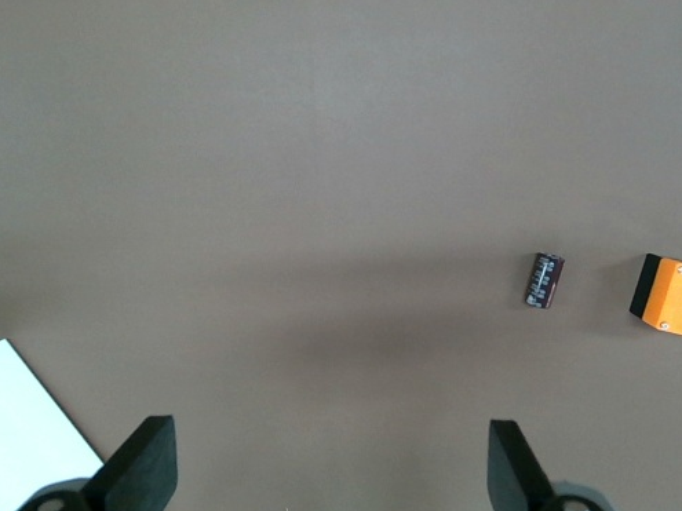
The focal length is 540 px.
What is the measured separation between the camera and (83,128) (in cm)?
61.4

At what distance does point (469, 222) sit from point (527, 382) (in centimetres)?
21.4

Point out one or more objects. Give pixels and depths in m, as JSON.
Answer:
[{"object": "small black cylinder", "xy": [546, 280], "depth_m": 0.599}]

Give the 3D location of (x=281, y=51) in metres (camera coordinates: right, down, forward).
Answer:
(-0.065, -0.226, 0.588)

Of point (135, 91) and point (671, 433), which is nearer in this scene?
point (135, 91)

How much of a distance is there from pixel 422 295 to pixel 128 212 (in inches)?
14.03

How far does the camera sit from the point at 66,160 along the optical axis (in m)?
0.622

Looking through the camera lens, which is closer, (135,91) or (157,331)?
(135,91)

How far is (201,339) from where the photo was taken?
0.657m

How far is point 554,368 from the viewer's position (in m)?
0.646

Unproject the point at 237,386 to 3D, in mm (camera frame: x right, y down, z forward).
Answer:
(-126, 160, 667)

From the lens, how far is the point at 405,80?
58.8cm

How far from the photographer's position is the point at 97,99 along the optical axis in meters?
0.607

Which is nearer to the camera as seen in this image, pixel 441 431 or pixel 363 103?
pixel 363 103

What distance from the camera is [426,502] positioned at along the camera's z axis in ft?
2.258

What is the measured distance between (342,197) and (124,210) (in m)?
0.253

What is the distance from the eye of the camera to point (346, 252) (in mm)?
629

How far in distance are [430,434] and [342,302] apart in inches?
8.03
